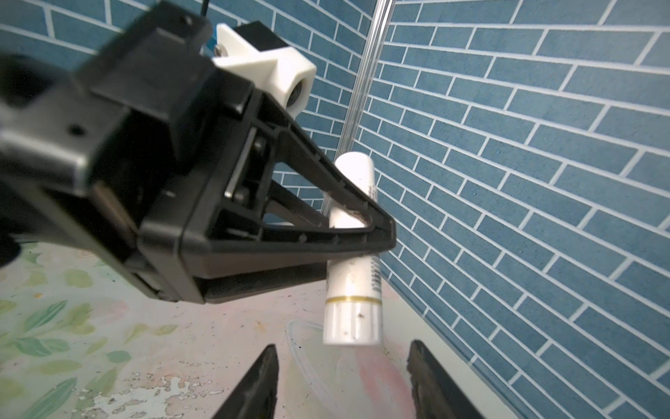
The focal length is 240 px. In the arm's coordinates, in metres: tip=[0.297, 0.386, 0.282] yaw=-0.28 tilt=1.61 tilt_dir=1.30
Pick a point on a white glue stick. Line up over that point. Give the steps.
White glue stick: pixel (352, 322)
Spot straight below the gripper: (338, 354)
Offset right in the picture ≈ 0.000 m
Offset up in the picture ≈ 0.002 m
Picture right, in the arm's axes = (cos(yaw), sin(yaw)) = (cos(-0.28), sin(-0.28)) = (0.961, -0.276)
Picture up, in the arm's axes = (-sin(yaw), cos(yaw)) = (0.276, 0.961)
Move = offset right × picture right + offset up × picture up = 0.000 × (0.961, -0.276) + 0.002 × (0.276, 0.961) = (0.001, 0.002) m
New position = tip + move = (0.297, 0.386) + (0.001, 0.002) = (0.298, 0.388) m
Distance to move = √(0.001² + 0.002²) = 0.002 m
Lined up before moving (within 0.02 m)? 0.002 < 0.02, so yes
